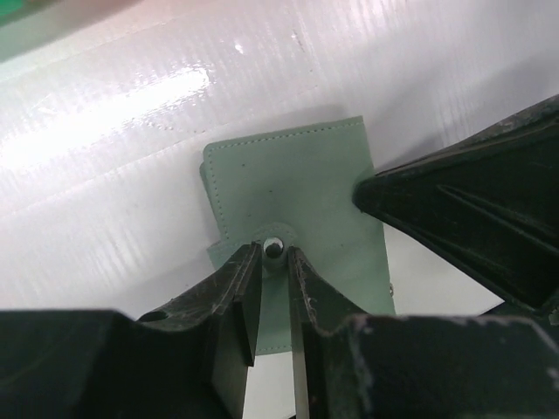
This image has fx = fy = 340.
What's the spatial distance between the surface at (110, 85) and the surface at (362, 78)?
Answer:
11.5 cm.
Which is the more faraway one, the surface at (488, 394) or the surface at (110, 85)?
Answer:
The surface at (110, 85).
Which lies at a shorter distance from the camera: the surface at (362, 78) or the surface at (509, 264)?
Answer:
The surface at (509, 264).
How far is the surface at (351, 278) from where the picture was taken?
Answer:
16.6 cm.
